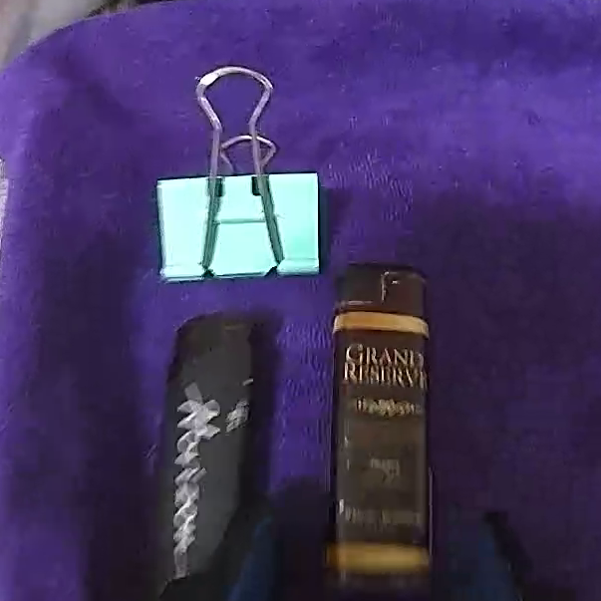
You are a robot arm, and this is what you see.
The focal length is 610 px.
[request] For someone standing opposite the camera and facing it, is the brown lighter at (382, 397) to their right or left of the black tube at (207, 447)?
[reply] left
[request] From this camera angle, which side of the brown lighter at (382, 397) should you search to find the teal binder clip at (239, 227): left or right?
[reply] left
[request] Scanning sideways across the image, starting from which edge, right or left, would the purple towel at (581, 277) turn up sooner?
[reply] right
